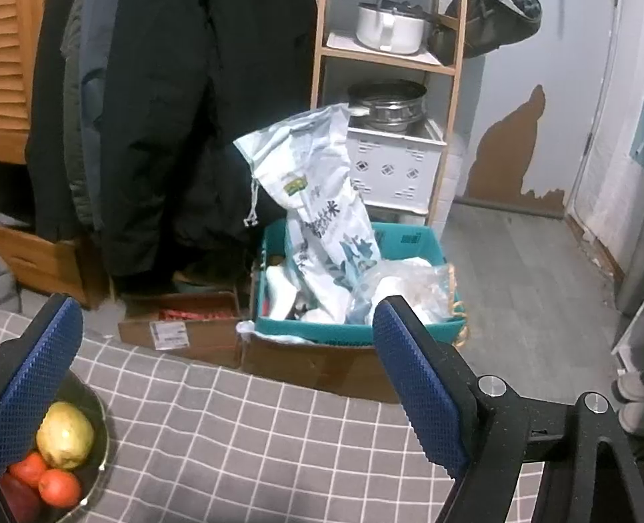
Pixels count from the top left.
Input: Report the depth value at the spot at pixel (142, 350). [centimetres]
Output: 49.7 centimetres from the camera.
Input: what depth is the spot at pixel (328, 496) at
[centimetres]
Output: Roughly 40.9 centimetres from the viewpoint.
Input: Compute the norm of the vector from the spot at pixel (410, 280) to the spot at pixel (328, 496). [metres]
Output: ~0.373 metres
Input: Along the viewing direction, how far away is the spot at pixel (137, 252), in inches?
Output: Roughly 26.3 inches from the viewpoint.
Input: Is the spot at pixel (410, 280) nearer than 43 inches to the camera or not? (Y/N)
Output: Y
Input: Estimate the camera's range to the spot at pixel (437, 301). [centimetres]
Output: About 67.1 centimetres from the camera.
